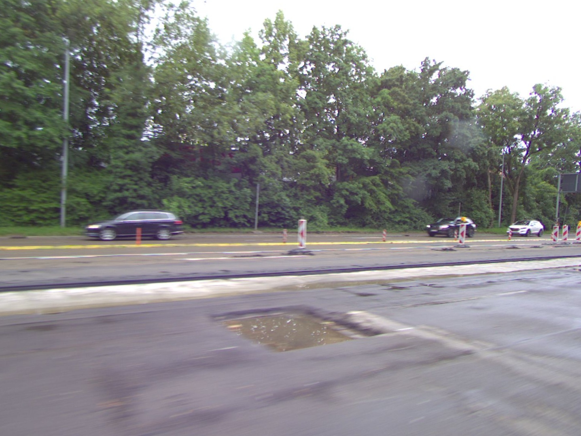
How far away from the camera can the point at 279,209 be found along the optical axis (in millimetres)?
29414

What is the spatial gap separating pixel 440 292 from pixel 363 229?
2457 cm

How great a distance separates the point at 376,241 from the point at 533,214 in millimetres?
39973

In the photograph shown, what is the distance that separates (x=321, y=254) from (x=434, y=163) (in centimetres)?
2712

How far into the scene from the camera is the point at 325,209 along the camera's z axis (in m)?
33.1

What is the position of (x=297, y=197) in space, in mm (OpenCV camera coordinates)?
(480, -1513, 30407)

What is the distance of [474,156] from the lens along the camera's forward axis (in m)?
41.0

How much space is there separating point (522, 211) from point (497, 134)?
10.9m

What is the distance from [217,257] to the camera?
12025 mm

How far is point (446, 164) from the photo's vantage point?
38.0 m

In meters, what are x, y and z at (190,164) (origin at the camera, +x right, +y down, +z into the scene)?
(-7.03, -3.61, 27.49)

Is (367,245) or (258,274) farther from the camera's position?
(367,245)

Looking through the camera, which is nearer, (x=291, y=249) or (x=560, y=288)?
(x=560, y=288)

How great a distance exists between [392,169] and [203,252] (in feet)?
85.9

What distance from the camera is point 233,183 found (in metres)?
28.3

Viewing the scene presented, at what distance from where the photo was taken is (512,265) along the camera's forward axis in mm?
14758

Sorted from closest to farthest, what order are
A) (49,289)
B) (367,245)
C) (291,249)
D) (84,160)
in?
(49,289), (291,249), (367,245), (84,160)

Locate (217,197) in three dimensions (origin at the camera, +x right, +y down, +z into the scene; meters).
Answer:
(-4.78, -1.27, 25.59)

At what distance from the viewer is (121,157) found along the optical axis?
20827 millimetres

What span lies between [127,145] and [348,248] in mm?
13454

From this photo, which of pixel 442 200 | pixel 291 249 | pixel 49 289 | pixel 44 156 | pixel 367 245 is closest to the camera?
pixel 49 289

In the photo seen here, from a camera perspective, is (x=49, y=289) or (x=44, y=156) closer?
(x=49, y=289)

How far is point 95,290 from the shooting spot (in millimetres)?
7230
